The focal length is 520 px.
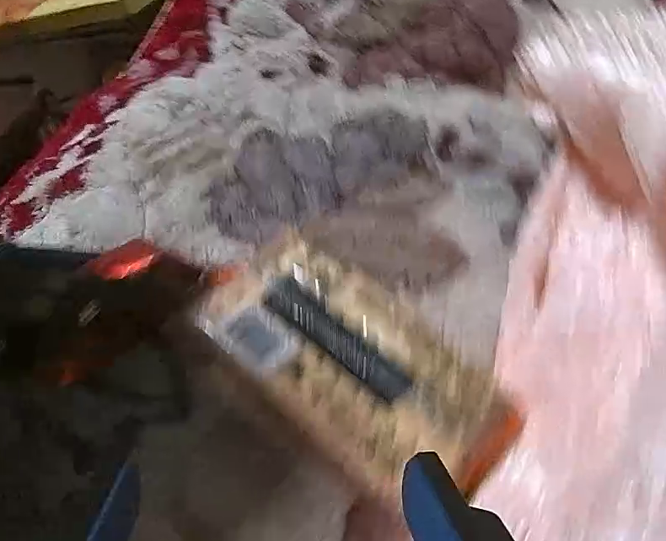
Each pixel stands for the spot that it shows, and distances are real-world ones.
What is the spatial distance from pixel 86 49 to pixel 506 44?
45.9 cm

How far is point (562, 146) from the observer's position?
0.206m

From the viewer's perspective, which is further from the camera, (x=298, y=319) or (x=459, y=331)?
(x=459, y=331)

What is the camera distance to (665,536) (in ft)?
0.267

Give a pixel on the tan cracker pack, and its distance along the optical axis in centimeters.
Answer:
(360, 368), 16.2 centimeters

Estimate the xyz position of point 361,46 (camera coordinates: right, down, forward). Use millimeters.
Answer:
(22, -152, 331)

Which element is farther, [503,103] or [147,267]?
[503,103]

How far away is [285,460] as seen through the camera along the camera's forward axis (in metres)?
0.163

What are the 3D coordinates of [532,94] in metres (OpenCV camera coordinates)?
(0.123, -0.109, 0.290)

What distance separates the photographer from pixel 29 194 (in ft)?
0.871

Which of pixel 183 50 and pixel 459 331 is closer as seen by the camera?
pixel 459 331

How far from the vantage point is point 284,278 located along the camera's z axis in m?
0.183

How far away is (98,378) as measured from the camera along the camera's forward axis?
18.0 cm

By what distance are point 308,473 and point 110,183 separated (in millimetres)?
185

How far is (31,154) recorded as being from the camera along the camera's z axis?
0.331 metres

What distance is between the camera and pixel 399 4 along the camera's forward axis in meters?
0.311

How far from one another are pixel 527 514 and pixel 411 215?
14.1cm

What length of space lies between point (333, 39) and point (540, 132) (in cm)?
15.1
